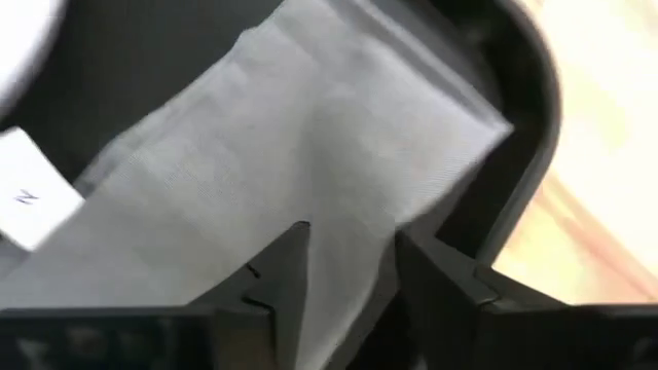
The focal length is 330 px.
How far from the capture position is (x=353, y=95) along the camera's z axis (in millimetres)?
168

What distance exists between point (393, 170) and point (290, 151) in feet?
0.173

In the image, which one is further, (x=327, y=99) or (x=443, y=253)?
(x=327, y=99)

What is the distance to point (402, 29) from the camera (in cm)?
18.0

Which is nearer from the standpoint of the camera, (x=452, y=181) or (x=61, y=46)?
(x=61, y=46)

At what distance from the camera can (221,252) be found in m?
0.144

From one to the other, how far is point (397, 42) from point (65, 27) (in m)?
0.153

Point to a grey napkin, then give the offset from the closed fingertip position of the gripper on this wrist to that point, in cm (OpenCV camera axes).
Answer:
(309,154), offset (-1.8, -3.3, 5.0)

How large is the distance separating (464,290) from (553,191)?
6.80 inches

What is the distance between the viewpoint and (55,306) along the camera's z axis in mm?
127

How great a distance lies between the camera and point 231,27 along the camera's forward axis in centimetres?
15.6

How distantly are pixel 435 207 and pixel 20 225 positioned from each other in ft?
0.572

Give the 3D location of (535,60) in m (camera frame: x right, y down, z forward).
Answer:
(0.114, -0.068, 0.181)

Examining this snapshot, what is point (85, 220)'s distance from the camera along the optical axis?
0.436 feet

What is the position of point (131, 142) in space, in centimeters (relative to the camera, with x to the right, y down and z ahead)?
(-8.1, -1.8, 13.9)

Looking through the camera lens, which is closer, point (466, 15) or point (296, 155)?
point (296, 155)

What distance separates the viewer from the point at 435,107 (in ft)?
0.590

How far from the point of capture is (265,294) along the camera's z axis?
0.062 meters
